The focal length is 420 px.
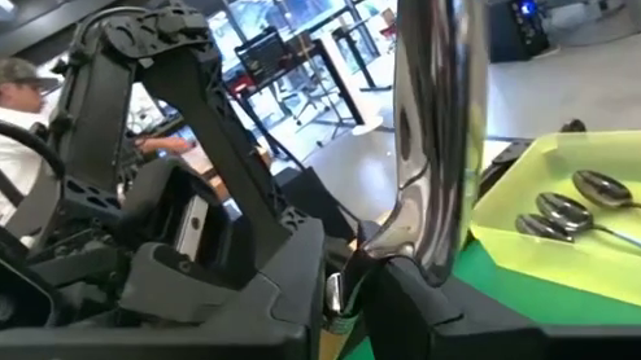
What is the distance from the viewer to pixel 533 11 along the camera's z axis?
121.34 inches

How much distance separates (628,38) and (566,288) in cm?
295.4

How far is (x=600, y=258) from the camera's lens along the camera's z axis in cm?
36.2

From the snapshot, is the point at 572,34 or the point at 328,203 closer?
the point at 328,203

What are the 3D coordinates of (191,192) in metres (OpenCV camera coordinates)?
(-0.068, 0.006, 0.220)

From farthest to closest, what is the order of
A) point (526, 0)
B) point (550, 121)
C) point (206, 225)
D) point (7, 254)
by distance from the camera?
1. point (526, 0)
2. point (550, 121)
3. point (206, 225)
4. point (7, 254)

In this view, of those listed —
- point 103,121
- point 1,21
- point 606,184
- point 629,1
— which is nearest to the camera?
point 103,121

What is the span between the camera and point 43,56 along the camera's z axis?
378.3 cm

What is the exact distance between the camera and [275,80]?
394.9 cm

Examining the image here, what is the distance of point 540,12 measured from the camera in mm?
3128

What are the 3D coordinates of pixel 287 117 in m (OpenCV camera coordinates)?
(-0.322, -0.607, 4.068)

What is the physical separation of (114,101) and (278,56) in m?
3.842

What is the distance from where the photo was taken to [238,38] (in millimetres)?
4120

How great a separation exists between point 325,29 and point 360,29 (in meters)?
0.369

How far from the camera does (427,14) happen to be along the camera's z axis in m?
0.067

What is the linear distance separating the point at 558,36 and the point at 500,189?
3.279 metres

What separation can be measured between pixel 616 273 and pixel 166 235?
0.364m

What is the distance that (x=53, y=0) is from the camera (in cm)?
370.6

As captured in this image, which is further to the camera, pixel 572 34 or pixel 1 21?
pixel 1 21

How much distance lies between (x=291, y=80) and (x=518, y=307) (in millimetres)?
3738

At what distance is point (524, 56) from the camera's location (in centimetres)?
317.1

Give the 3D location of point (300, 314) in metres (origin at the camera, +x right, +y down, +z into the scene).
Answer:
(-0.003, 0.020, 0.062)
